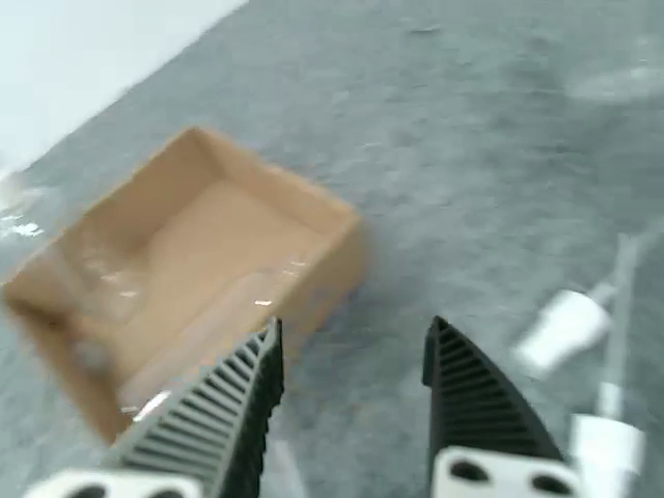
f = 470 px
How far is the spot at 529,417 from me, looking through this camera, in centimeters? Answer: 8.7
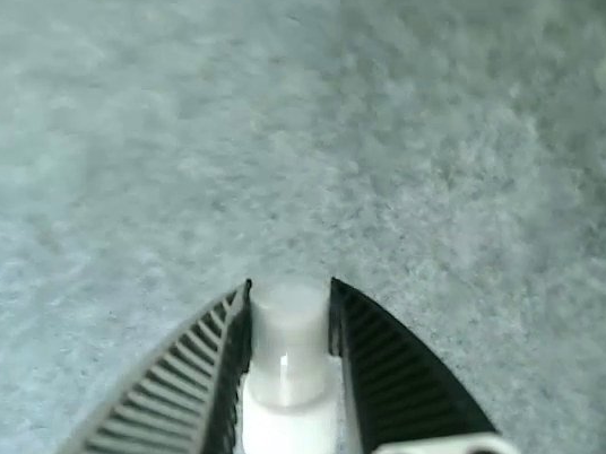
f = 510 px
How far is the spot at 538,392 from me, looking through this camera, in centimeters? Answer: 22.3
